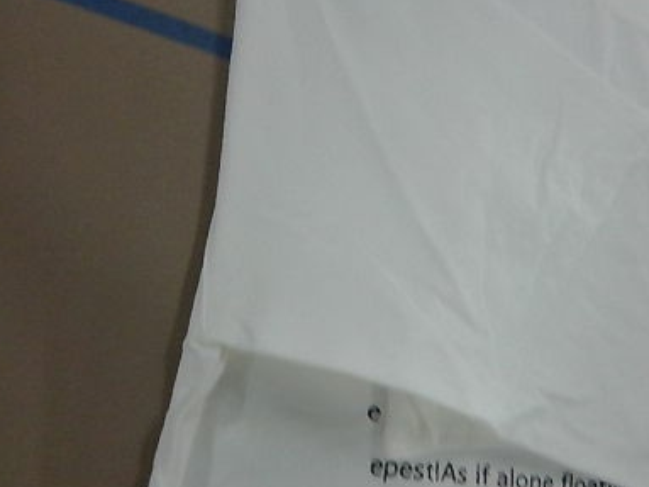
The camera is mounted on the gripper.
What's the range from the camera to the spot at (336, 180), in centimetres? The camera is 35.2 cm from the spot at (336, 180).
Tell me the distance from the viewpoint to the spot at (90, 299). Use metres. Maybe 0.319 m.
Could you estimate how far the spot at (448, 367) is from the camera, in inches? Close to 14.0 in.
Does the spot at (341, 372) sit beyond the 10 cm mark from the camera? yes
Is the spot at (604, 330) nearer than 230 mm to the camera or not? no
